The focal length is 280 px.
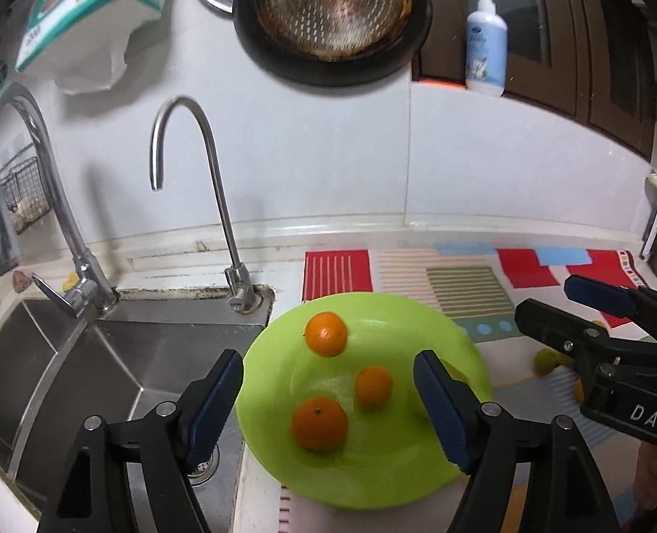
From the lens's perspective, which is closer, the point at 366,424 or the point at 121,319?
the point at 366,424

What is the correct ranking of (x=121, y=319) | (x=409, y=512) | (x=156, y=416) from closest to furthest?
(x=156, y=416), (x=409, y=512), (x=121, y=319)

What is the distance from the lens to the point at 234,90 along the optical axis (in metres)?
0.287

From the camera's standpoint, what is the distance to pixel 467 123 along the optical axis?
0.307 m

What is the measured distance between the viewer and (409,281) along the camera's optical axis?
0.353 m

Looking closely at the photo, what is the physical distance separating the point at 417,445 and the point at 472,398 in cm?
13.7

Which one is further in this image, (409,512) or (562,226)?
(562,226)

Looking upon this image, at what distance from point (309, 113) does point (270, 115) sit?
4.8cm

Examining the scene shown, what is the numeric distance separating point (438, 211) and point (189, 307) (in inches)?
15.09

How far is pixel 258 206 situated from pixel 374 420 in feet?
1.015

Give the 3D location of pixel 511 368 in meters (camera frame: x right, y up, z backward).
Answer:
(0.188, -0.102, -0.228)

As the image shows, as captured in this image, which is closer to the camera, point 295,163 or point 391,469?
point 391,469

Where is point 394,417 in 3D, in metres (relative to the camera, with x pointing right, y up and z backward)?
(0.054, -0.122, -0.199)

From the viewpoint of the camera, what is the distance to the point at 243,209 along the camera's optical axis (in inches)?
15.15

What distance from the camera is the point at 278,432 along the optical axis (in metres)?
0.182

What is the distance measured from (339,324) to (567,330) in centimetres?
18.9

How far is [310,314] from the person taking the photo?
287mm

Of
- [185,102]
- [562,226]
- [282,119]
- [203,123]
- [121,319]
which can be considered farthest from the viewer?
[562,226]

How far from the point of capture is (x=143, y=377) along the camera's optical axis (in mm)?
264

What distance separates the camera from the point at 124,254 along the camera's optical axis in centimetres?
40.7

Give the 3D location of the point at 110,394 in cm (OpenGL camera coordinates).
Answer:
(-26.8, -15.2, -23.8)

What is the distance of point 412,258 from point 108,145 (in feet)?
1.644

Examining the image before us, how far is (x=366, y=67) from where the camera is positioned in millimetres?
253
